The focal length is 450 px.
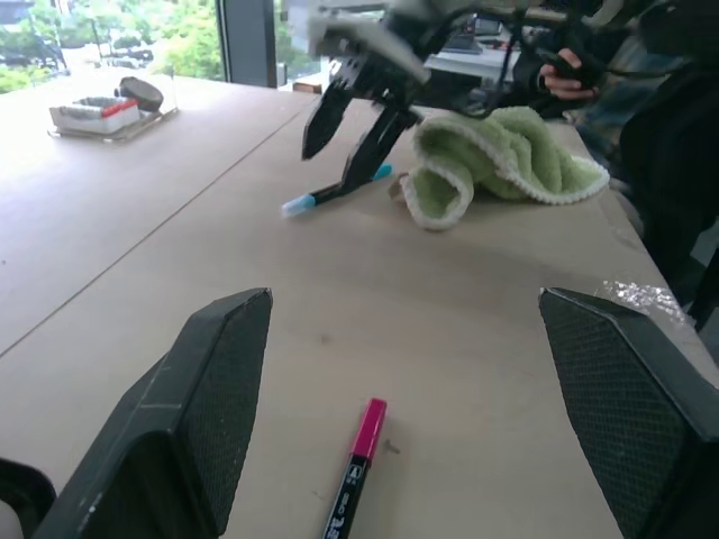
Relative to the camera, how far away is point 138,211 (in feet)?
1.10

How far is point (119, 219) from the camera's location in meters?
0.32

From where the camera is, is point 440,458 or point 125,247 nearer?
point 440,458

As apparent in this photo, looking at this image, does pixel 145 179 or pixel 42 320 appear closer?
pixel 42 320

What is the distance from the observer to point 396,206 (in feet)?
1.15

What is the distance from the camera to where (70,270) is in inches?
10.61

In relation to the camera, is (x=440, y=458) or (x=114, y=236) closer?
(x=440, y=458)

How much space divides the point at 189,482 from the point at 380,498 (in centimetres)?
12.0

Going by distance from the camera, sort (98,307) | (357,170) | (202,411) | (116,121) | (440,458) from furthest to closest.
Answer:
(116,121)
(357,170)
(98,307)
(440,458)
(202,411)

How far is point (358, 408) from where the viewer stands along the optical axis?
0.19 meters

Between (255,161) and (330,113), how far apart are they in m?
0.12

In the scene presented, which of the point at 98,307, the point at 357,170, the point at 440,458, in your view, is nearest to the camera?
the point at 440,458

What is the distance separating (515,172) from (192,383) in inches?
14.32

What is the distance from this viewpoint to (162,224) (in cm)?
31.9

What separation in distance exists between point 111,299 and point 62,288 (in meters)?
0.04

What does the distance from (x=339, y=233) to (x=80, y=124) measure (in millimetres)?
339

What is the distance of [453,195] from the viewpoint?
0.36 meters

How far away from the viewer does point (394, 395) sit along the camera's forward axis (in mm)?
200

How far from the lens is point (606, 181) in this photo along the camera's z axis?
0.43m

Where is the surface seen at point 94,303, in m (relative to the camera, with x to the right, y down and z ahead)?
(-0.146, 0.019, 0.244)

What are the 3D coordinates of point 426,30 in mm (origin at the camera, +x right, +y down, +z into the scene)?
(45, -160, 293)

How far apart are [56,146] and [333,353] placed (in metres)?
0.40

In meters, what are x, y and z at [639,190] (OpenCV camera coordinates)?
(0.520, -0.149, 0.811)
